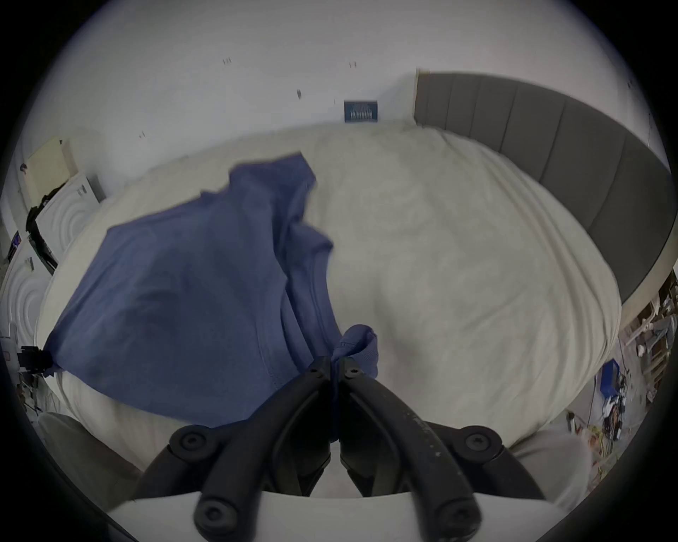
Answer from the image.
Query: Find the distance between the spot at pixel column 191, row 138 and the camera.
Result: 74.0 cm
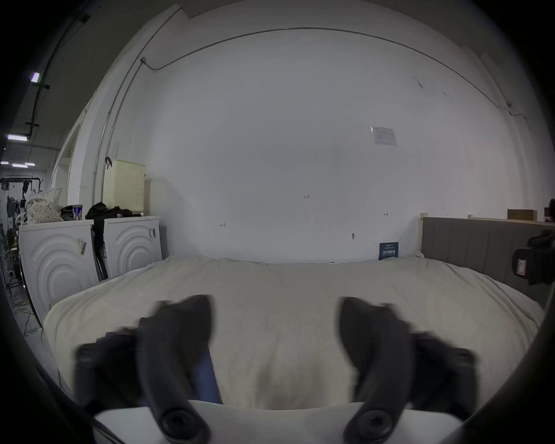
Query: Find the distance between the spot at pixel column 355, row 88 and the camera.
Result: 102.2 cm
